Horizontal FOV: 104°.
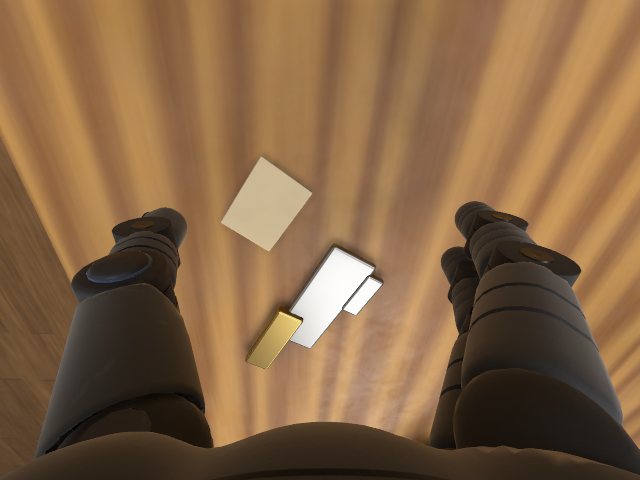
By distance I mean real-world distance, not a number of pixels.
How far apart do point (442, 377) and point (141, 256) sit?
360mm

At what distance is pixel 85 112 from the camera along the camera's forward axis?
0.598ft

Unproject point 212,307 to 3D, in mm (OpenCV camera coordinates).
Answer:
(-115, 72, 266)

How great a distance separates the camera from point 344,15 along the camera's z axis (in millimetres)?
158

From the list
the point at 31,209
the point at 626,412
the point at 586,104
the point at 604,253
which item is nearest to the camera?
the point at 586,104

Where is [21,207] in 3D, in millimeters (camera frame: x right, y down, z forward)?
(-1439, -157, 1203)

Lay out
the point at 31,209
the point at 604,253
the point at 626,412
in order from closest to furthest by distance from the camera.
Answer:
1. the point at 604,253
2. the point at 626,412
3. the point at 31,209

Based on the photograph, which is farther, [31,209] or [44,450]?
[31,209]

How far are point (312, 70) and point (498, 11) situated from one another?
0.121 metres

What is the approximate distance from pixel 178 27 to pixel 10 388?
118.54 inches

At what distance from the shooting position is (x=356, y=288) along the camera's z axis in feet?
0.802

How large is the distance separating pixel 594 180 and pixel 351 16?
23.0cm

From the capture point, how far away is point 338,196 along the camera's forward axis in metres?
0.211

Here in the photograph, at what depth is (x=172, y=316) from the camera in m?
0.074

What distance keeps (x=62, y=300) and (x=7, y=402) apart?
52.47 inches

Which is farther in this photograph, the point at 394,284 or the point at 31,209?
the point at 31,209

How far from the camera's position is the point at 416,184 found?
0.206 m

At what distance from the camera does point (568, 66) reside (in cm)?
17.0

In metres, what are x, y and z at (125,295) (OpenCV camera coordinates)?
(-0.057, 0.016, 0.073)

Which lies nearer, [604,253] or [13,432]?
[604,253]

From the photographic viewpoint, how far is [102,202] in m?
0.213

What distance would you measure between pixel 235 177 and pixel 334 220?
90 mm

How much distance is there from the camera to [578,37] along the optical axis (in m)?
0.163
